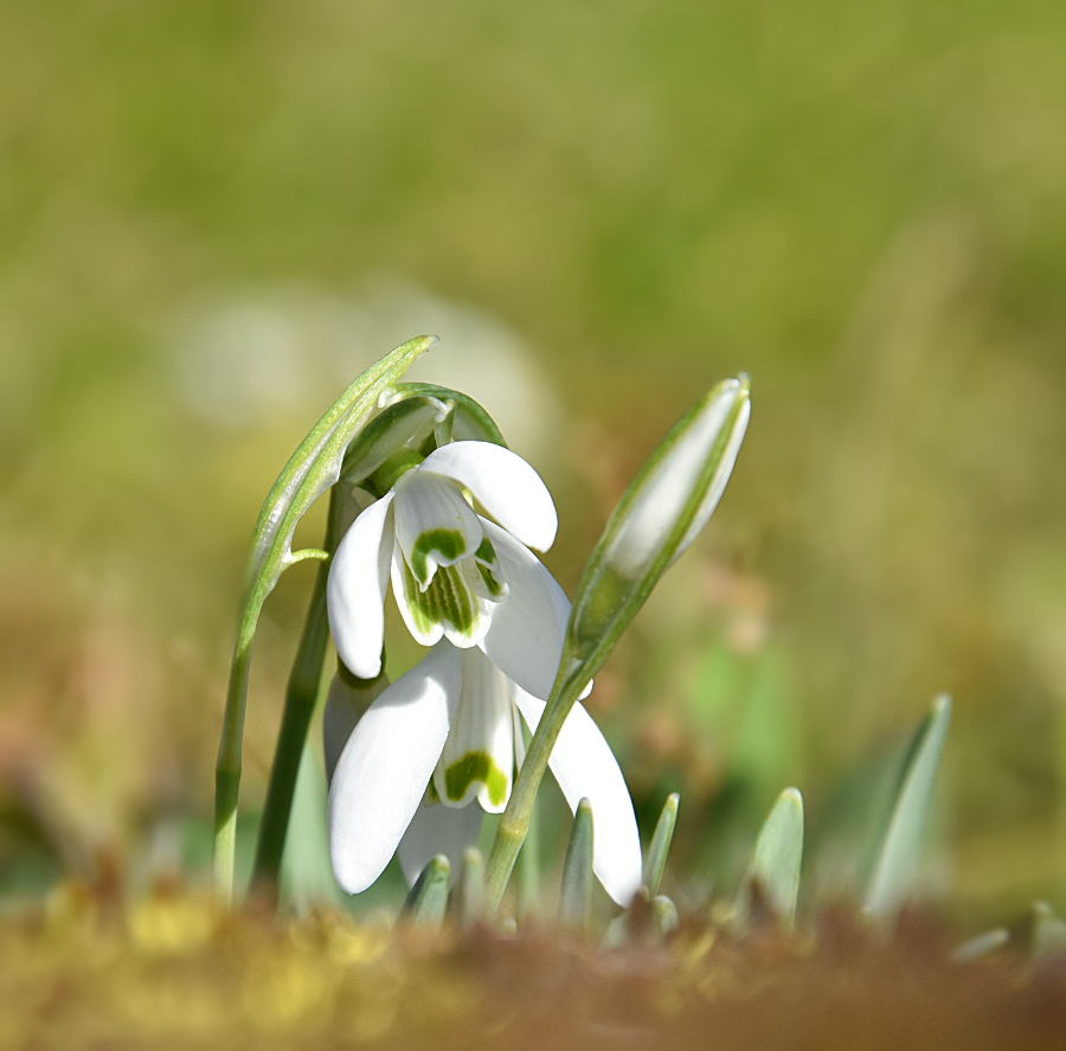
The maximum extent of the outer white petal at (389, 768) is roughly 0.024m.
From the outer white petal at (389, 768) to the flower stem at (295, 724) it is 0.019m.
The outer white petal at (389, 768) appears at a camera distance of 0.158m.
